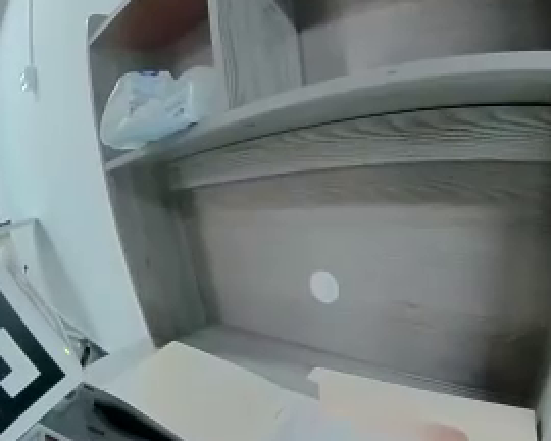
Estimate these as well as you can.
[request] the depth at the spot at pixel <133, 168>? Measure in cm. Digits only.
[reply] 54.0
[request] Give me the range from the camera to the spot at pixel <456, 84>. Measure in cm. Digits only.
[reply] 19.8
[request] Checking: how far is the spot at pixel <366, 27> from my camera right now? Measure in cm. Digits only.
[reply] 33.3
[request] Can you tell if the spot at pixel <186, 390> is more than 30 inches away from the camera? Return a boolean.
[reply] False
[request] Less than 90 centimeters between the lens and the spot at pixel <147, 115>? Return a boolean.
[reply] True
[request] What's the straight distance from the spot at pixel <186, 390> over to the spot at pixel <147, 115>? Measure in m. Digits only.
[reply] 0.356
